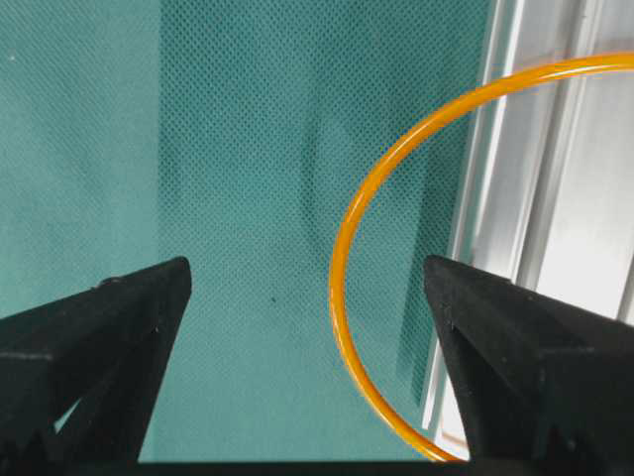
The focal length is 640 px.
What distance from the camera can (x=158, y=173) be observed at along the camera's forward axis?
205 mm

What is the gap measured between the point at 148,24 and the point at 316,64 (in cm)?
5.1

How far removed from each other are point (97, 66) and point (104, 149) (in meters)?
0.025

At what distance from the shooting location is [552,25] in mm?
157

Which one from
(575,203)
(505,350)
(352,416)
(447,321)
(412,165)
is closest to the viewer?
(505,350)

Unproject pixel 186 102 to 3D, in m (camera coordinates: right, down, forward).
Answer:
(-0.039, -0.044, 0.197)

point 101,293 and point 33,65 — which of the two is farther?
point 33,65

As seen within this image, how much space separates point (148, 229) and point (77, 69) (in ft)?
0.176

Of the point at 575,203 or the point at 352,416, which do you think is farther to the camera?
the point at 352,416

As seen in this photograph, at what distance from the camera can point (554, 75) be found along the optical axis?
15.6cm

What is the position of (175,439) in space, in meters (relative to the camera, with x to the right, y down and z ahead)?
(-0.053, 0.074, 0.248)

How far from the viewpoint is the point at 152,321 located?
128mm

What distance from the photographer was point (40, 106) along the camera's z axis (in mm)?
200

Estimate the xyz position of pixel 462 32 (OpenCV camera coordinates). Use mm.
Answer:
(43, -62, 185)

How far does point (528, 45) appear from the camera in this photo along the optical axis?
6.26 inches

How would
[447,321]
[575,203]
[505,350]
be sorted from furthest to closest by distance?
1. [575,203]
2. [447,321]
3. [505,350]

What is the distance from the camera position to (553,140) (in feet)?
0.546

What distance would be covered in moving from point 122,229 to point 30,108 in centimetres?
4.7

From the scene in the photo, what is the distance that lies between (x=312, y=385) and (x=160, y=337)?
10.6 centimetres

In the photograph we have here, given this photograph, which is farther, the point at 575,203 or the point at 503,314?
the point at 575,203

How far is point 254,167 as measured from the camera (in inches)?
7.99

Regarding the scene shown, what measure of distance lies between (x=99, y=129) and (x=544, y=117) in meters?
0.131

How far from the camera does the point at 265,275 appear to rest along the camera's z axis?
0.215 meters
